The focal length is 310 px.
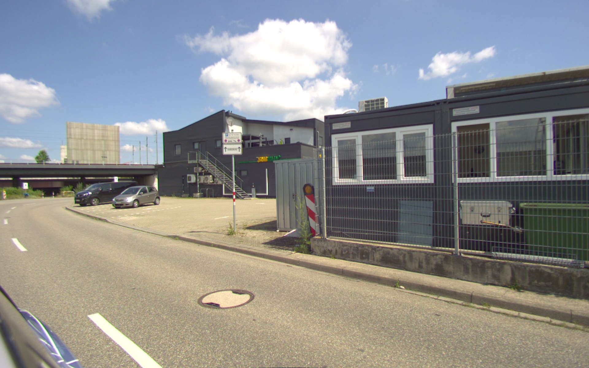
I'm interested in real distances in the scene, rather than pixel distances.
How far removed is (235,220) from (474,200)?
34.1 feet

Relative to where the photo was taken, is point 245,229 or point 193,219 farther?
point 193,219

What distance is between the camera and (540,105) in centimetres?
487

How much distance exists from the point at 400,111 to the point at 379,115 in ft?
1.30

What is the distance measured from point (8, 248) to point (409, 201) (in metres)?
10.4

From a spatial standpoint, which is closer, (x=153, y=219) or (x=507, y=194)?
(x=507, y=194)

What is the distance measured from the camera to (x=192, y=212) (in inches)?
739

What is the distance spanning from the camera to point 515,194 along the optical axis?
5081 millimetres

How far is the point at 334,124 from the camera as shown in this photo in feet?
21.5

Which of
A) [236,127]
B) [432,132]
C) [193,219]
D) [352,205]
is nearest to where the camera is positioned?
[432,132]

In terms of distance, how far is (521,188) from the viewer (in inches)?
193

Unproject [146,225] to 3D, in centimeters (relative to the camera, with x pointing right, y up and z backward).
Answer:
(-632, -184, -1347)

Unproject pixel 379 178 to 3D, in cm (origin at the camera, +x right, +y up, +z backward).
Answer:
(182, 8, -618)

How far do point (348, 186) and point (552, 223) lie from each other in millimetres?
3248

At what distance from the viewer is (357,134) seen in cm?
630

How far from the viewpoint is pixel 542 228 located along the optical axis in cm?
418

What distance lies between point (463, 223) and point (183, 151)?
32.3 m

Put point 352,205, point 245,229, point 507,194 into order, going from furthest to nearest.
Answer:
1. point 245,229
2. point 352,205
3. point 507,194

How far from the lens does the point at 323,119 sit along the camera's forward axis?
22.0 feet

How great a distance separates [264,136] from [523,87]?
29510mm

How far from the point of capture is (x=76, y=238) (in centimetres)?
1038

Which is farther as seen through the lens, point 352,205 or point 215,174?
point 215,174

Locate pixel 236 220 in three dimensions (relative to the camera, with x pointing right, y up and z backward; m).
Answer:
(-2.38, -1.64, -13.69)
